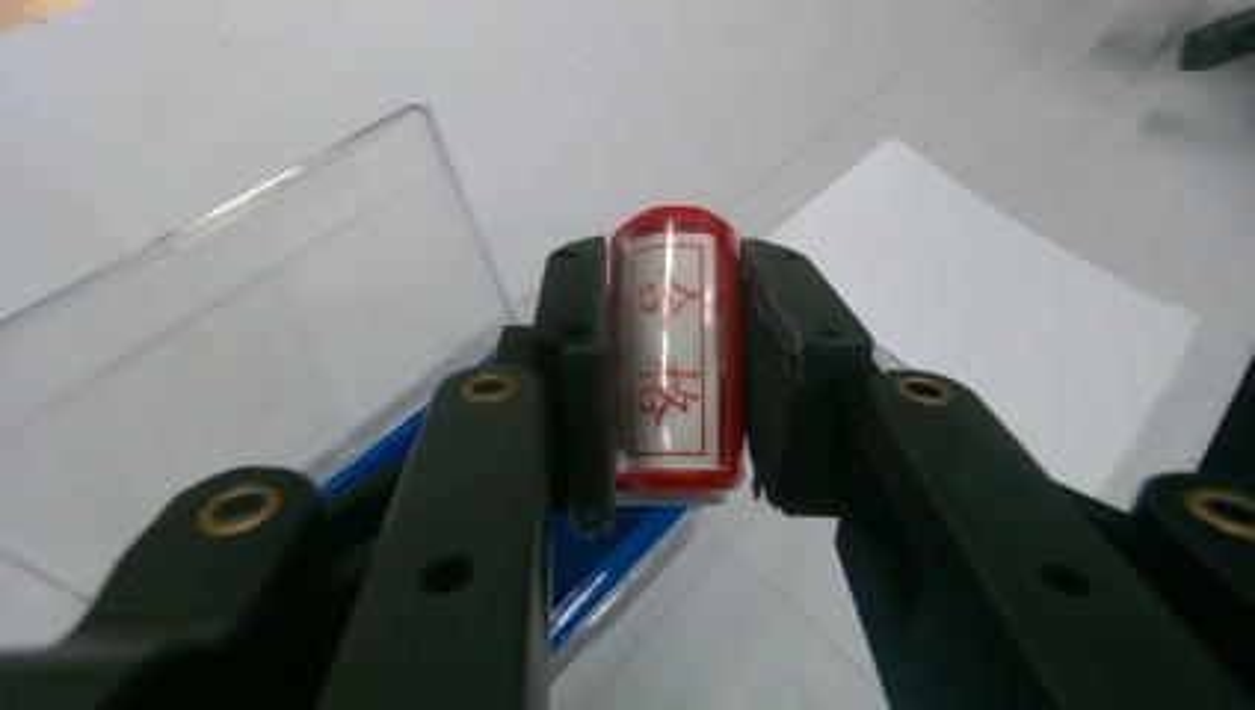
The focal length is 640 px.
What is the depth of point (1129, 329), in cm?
26.5
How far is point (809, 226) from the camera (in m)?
0.28
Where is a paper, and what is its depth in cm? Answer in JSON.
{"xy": [998, 315], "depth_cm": 26.3}
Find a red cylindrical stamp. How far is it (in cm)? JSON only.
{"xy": [673, 247], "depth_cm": 10.8}
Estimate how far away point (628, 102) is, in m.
0.31
